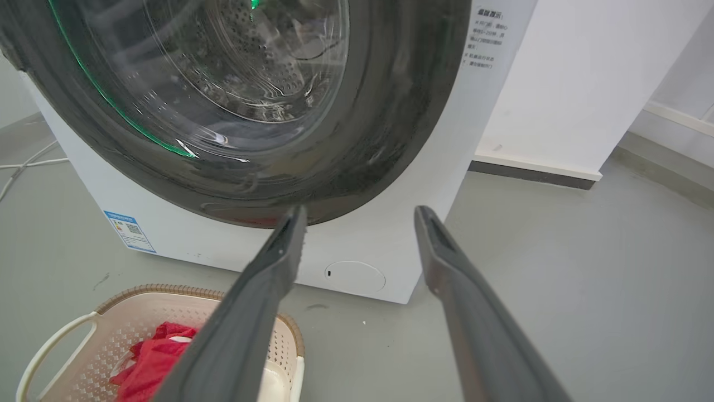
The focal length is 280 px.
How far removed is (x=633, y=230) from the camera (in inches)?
31.87

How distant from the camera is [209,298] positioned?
1.329 feet

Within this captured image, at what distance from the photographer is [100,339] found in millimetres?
372

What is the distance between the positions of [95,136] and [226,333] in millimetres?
435

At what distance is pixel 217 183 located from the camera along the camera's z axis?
1.236ft

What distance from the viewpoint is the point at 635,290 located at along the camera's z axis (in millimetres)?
642

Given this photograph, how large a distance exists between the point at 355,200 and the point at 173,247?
0.44m

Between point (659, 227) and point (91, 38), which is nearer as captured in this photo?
point (91, 38)

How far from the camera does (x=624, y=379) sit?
48.3 centimetres

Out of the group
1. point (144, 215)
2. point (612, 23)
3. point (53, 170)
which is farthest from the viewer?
point (53, 170)

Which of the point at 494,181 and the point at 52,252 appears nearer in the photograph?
the point at 52,252

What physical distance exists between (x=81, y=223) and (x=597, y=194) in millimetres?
1583

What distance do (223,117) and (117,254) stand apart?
49.8 centimetres

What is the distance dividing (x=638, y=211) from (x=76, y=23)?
1.42 m

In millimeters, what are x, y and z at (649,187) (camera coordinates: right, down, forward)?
(1130, -41, 1006)

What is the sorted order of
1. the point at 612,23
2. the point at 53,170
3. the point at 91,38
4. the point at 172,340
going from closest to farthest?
1. the point at 91,38
2. the point at 172,340
3. the point at 612,23
4. the point at 53,170

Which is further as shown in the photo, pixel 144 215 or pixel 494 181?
pixel 494 181

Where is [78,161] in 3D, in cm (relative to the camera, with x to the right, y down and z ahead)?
(-45.8, -6.2, 43.9)

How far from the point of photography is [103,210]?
51.6cm

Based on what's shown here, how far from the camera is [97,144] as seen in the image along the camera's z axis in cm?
35.7

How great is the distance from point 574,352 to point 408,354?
1.096 ft

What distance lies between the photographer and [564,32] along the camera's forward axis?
711 millimetres

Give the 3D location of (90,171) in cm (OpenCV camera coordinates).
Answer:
(-44.9, -4.6, 45.1)
